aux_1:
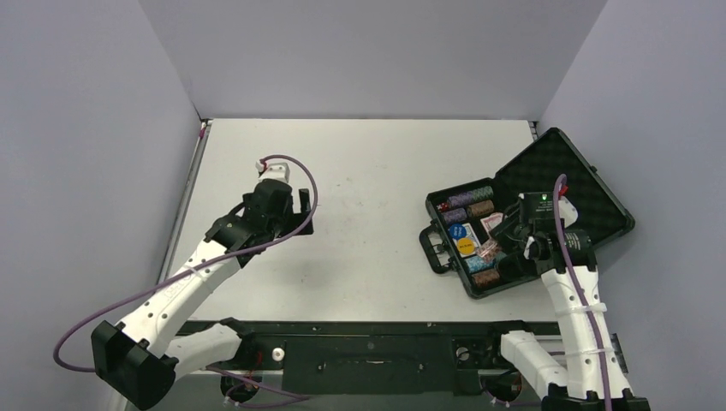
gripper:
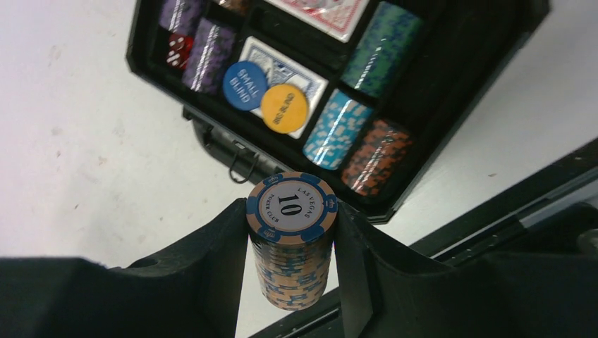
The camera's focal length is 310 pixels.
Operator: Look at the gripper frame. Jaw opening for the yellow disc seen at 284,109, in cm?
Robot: 4.8 cm.
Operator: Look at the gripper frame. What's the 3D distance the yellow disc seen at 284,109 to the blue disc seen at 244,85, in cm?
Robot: 4.9 cm.
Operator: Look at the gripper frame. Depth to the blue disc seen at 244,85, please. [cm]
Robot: 30.9 cm.
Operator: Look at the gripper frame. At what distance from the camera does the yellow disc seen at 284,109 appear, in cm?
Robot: 30.1 cm.
